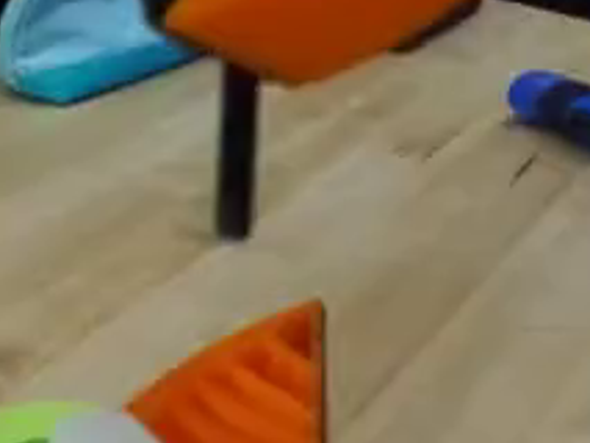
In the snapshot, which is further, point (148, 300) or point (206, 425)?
point (148, 300)

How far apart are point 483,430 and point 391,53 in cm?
46.6

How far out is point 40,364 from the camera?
1.527 ft

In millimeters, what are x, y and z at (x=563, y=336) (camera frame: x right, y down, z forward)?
(138, 59, 511)

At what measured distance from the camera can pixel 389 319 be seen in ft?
1.685

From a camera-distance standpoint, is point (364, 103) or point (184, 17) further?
point (364, 103)

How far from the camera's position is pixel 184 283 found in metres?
0.530

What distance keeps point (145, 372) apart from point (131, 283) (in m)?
0.074

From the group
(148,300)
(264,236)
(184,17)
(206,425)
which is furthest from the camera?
(264,236)

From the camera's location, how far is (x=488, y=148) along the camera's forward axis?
2.303 ft

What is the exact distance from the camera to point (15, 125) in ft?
2.248

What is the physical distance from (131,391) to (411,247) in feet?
0.652

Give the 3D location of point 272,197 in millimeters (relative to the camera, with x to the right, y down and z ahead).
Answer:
(-13, -14, 618)

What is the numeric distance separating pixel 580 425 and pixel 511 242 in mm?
160

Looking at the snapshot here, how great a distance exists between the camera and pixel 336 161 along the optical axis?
2.197 ft

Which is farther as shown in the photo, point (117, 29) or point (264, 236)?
point (117, 29)

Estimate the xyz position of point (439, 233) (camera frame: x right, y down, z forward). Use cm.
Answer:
(8.5, 0.8, 59.4)

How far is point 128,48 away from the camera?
2.427ft

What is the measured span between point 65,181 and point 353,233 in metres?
0.181

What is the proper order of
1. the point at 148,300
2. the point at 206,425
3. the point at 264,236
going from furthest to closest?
1. the point at 264,236
2. the point at 148,300
3. the point at 206,425

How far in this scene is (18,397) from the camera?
44.5 centimetres

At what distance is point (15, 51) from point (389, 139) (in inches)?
10.34

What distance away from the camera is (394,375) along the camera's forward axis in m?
0.475
